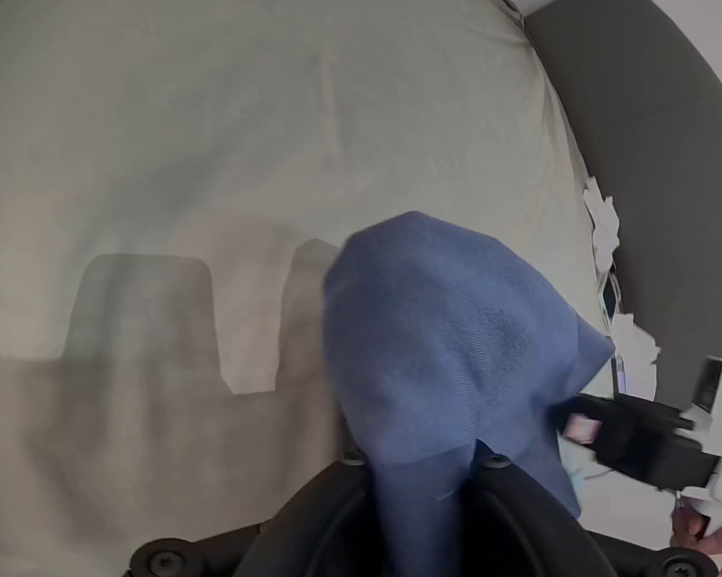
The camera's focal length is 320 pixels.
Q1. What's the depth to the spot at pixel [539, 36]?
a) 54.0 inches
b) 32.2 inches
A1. b

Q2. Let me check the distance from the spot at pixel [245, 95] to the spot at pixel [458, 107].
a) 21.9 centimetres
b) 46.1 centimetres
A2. a

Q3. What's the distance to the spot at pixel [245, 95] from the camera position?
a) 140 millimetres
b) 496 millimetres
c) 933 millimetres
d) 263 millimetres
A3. a

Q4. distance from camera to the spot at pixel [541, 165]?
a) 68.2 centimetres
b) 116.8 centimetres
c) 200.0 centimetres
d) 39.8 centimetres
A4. d

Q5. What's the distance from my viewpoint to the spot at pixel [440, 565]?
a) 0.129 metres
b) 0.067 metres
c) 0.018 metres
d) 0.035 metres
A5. b

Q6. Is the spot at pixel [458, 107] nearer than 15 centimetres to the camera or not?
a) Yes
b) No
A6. b

